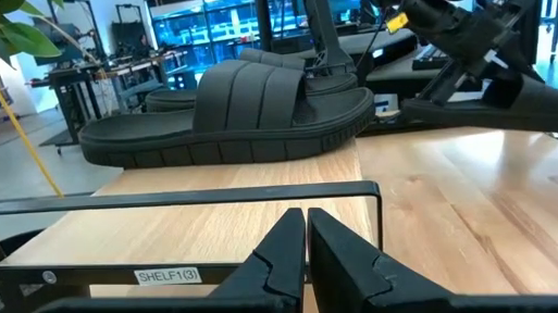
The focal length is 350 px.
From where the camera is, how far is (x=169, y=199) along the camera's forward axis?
0.494 feet

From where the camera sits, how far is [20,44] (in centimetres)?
21.7

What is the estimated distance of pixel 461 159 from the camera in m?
0.580

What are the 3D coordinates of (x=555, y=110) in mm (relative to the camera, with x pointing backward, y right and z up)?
(-469, 363, 61)

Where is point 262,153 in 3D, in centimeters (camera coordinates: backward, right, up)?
(-26.7, -1.3, 0.2)

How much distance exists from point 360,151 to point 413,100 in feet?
0.607

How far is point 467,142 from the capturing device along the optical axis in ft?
2.105

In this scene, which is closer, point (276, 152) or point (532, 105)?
point (276, 152)

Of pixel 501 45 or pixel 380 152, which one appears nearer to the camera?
pixel 501 45

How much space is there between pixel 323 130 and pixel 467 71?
0.315 metres

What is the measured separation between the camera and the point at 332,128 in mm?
265

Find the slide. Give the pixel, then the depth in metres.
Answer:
[528,100], 0.459 metres

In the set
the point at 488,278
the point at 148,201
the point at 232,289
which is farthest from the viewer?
the point at 488,278

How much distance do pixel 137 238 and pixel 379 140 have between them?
1.987 ft

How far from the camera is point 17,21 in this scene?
0.709 feet

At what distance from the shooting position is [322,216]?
0.098 m

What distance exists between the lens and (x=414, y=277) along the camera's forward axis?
64 mm

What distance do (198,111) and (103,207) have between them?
12.9 centimetres
